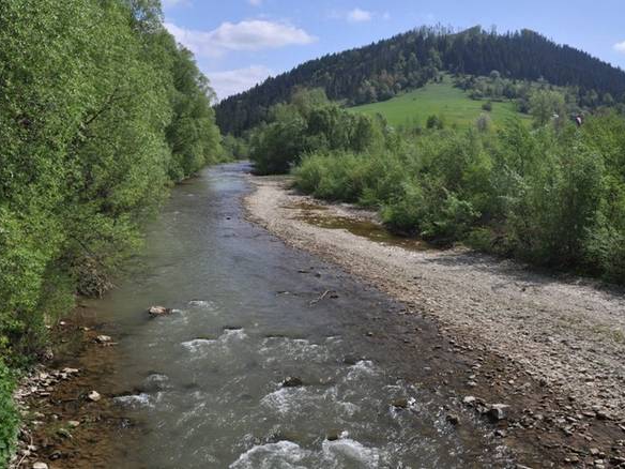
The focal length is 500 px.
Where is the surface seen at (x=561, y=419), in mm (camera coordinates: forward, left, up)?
(10593, -5430, -4029)

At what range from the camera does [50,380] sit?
40.2 feet

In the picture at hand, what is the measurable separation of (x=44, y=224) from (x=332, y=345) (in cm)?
844

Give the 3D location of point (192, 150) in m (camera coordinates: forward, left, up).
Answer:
(61.86, 14.80, 10.36)

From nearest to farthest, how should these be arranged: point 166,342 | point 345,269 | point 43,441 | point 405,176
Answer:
point 43,441
point 166,342
point 345,269
point 405,176

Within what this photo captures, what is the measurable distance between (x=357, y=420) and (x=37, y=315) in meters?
8.37

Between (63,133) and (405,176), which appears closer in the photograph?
(63,133)

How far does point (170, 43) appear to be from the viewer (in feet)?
174

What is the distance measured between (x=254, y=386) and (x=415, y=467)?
4736 millimetres

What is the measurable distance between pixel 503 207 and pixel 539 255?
492 centimetres

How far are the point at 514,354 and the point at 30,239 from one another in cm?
1263

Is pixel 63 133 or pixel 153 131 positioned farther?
pixel 153 131

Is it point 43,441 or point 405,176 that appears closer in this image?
point 43,441

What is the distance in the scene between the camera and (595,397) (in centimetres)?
1125

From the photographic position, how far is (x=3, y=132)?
10.4 metres

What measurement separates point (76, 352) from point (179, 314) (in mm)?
3899

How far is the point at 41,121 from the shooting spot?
11257 millimetres

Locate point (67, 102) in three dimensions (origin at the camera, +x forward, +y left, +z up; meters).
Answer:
(11.99, 5.77, 3.12)

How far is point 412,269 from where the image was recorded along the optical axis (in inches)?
923

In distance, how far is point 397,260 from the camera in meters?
25.3

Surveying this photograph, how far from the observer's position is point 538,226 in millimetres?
23222

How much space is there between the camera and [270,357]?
46.6ft

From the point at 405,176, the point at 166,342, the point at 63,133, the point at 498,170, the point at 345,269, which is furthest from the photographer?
the point at 405,176
